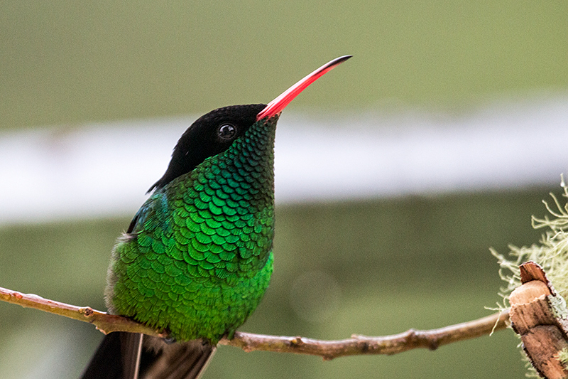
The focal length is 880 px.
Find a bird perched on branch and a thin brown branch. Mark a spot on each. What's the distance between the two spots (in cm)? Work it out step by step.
Bird perched on branch: at (199, 246), depth ≈ 18.8 cm
Thin brown branch: at (370, 342), depth ≈ 20.2 cm
Gap across the image ≈ 4.5 cm
Depth gap = 20.2 − 18.8 = 1.4 cm
Straight-line distance = √(gap across the image² + depth gap²) = √(4.5² + 1.4²) = 4.7 cm
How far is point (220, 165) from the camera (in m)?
0.188
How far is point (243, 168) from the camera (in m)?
0.186
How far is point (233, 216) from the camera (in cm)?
19.0
